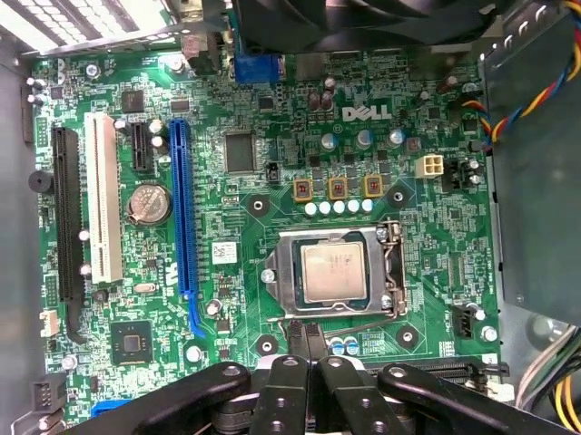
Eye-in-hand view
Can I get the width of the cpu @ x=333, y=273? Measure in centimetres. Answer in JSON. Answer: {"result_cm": 3.3}
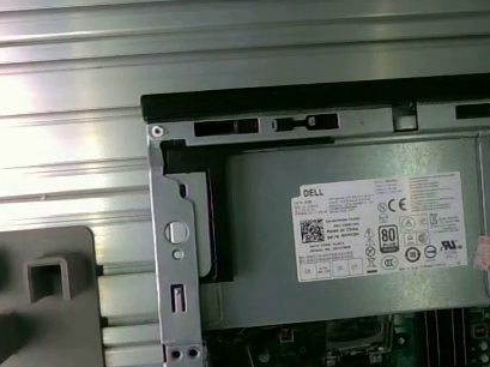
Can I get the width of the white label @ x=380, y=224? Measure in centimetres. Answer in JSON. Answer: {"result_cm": 4.2}
